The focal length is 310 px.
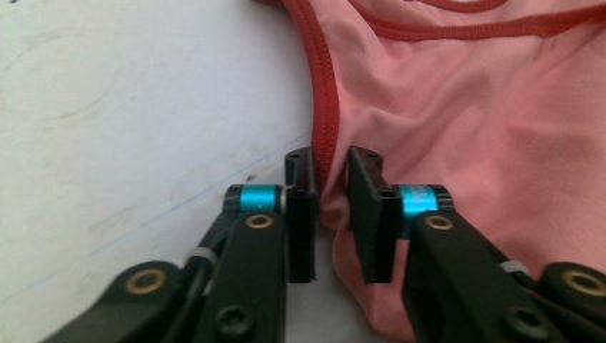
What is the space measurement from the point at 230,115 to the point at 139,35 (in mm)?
69

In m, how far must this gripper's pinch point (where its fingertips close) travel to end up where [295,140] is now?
0.024

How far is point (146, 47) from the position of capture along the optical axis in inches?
5.77

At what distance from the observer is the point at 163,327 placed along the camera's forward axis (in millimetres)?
52

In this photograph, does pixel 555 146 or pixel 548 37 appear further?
pixel 548 37

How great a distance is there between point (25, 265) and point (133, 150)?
0.166 feet

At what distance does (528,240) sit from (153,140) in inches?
5.50

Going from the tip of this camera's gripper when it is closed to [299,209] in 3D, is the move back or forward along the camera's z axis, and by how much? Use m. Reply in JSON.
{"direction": "back", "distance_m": 0.036}

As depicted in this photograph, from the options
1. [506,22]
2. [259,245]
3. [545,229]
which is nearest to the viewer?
[259,245]

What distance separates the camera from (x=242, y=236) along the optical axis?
0.067m

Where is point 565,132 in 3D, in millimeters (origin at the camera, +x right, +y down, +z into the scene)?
(106, -16, 124)

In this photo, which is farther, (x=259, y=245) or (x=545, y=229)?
(x=545, y=229)

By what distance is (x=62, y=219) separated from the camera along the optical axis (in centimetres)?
10.9

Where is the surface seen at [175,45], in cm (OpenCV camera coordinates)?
(-6.1, -6.1, 14.8)

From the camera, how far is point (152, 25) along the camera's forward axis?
0.154m

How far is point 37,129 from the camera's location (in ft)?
0.411

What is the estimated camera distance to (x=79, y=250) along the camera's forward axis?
0.342ft

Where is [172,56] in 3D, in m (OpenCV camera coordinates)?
(-0.061, -0.054, 0.145)

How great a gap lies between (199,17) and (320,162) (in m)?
0.110

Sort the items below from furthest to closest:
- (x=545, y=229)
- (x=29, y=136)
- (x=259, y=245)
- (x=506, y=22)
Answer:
(x=506, y=22) > (x=29, y=136) > (x=545, y=229) > (x=259, y=245)

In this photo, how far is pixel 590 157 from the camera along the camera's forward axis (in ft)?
0.377

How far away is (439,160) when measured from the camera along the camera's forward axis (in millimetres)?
116

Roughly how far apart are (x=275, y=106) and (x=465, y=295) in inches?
4.04

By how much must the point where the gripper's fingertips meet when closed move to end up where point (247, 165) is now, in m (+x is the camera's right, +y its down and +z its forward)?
(-0.031, -0.010, 0.007)

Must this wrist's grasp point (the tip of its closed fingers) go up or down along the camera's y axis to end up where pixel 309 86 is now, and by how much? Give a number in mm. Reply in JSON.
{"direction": "up", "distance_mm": 44}

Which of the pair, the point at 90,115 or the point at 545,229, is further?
the point at 90,115
